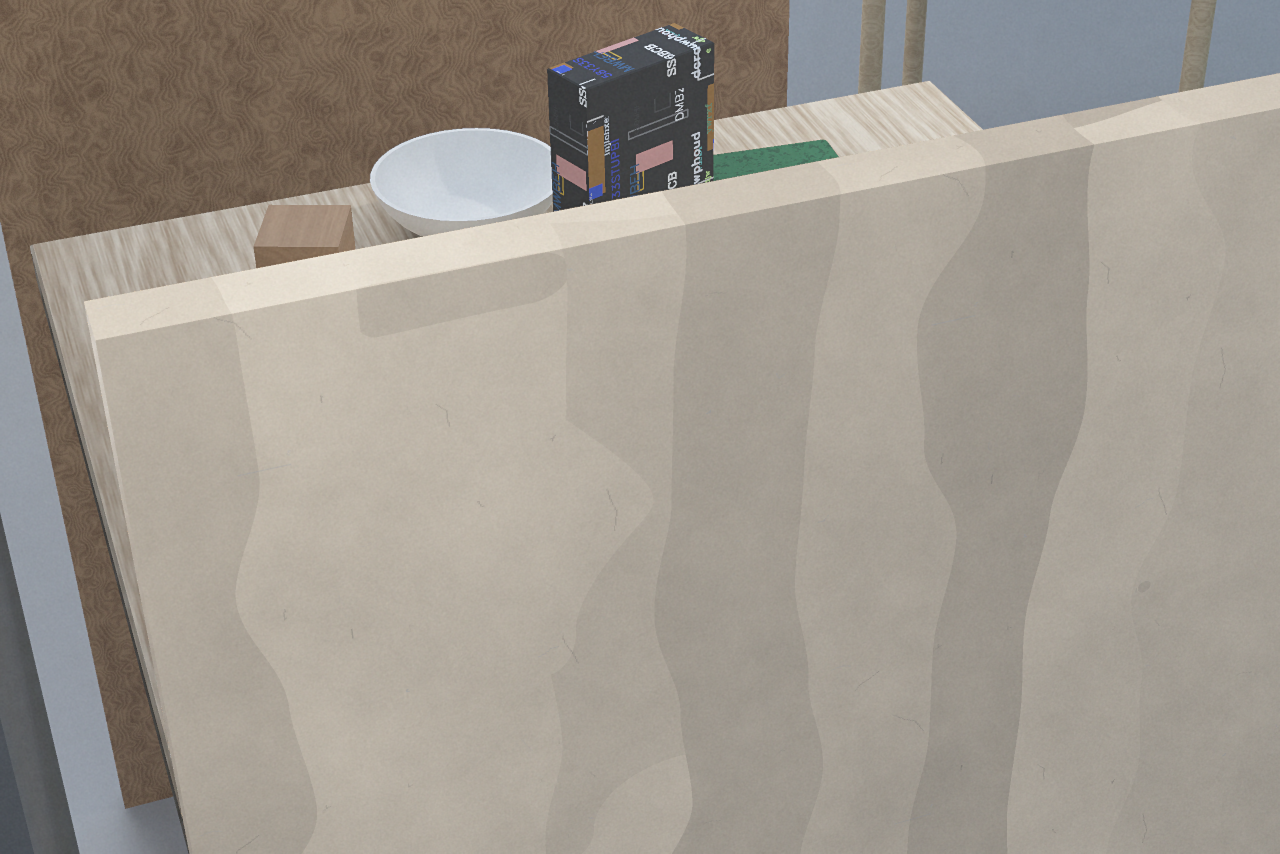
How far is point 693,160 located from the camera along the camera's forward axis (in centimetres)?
121.9

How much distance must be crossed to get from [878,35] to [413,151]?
1.294 meters

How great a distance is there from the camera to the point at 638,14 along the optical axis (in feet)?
5.681

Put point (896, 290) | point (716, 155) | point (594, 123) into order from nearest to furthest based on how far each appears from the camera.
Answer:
point (896, 290), point (594, 123), point (716, 155)

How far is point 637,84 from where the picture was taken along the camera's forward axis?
1164 millimetres

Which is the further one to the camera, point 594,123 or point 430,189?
point 430,189

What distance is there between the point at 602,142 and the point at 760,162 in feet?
0.730

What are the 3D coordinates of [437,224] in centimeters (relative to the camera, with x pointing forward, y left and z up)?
(130.6, 12.3, 12.3)

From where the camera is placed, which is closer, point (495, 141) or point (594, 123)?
point (594, 123)

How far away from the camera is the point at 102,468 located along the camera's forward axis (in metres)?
1.157

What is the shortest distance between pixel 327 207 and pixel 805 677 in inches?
26.53

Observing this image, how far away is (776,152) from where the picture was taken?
1377mm

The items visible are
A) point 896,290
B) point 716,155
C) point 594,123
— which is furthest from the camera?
point 716,155

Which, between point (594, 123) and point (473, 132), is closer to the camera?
point (594, 123)

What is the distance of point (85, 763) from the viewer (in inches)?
80.55

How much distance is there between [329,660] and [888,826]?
23.1 cm

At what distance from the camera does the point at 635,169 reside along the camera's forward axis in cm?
119.2

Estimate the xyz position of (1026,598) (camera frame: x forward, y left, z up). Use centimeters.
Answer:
(71.2, -12.8, -5.7)

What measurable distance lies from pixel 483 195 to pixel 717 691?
29.74 inches

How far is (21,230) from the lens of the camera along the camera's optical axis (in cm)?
164.6

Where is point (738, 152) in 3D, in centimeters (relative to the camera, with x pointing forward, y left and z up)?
(137.7, -6.3, 17.6)

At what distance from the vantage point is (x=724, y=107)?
1.808 m

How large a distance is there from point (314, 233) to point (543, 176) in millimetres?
180
